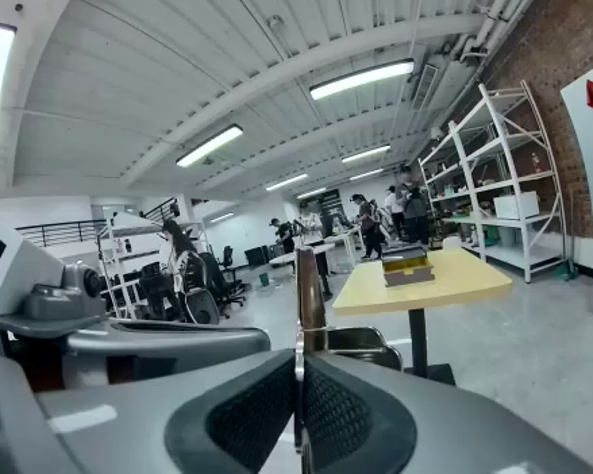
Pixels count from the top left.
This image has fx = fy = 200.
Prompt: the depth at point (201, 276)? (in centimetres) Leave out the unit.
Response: 456.9

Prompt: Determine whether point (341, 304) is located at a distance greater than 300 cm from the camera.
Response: No.

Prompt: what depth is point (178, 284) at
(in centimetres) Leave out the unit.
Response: 412.1

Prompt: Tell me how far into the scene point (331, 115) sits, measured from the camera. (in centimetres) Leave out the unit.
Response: 714.2

